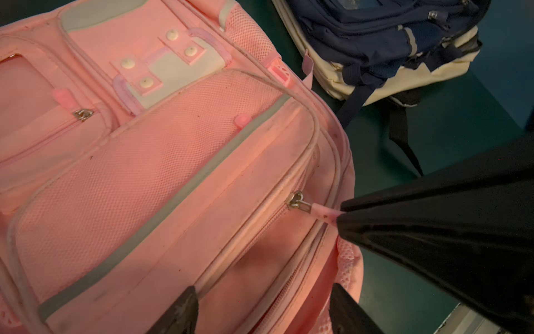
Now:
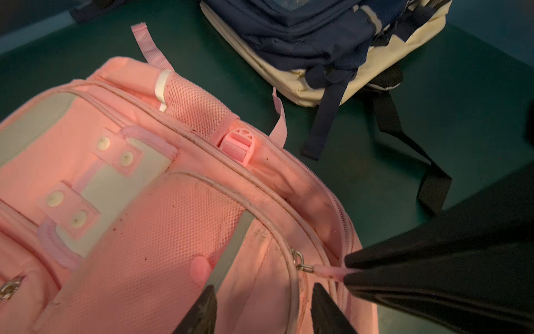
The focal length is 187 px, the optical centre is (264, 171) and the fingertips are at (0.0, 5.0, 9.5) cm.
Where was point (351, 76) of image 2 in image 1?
[379, 83]
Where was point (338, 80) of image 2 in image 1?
[369, 83]
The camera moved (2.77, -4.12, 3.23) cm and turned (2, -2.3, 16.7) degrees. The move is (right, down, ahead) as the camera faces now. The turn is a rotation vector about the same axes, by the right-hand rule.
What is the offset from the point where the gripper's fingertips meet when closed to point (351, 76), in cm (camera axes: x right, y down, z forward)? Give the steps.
In image 1: (379, 83)
Lens distortion: small
Without the rotation = (379, 83) rotated by (-2, 2.3, -16.7) degrees = (358, 59)
Parallax in y = 59 - 76 = -17 px
Pixels from centre = 59 - 171 = -112 px
Depth = (focal length × move down - pixels from centre × move ahead) / parallax = (187 × (-4.12) - (-112) × 3.23) / (-17) = (-770.44 - (-361.76)) / (-17) = -408.68 / (-17) = 24.0 cm
Right of the camera ≈ 11.2 cm
Down from the camera ≈ -11.5 cm
From the fingertips = (right, down, depth) - fingertips = (11.2, -11.5, 24.0) - (0.0, 5.0, 9.5) = (11.2, -16.5, 14.5) cm
Would closing now pinch that exact spot? no
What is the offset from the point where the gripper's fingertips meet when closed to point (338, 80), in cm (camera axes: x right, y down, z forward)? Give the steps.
In image 1: (369, 83)
Lens distortion: small
Without the rotation = (369, 83) rotated by (-2, 2.3, -16.7) degrees = (348, 62)
Parallax in y = 62 - 80 = -18 px
Pixels from centre = 62 - 171 = -109 px
Depth = (focal length × move down - pixels from centre × move ahead) / parallax = (187 × (-4.12) - (-109) × 3.23) / (-18) = (-770.44 - (-352.07)) / (-18) = -418.37 / (-18) = 23.2 cm
Right of the camera ≈ 9.3 cm
Down from the camera ≈ -10.7 cm
From the fingertips = (right, down, depth) - fingertips = (9.3, -10.7, 23.2) - (0.0, 5.0, 9.5) = (9.3, -15.7, 13.7) cm
Would closing now pinch that exact spot? no
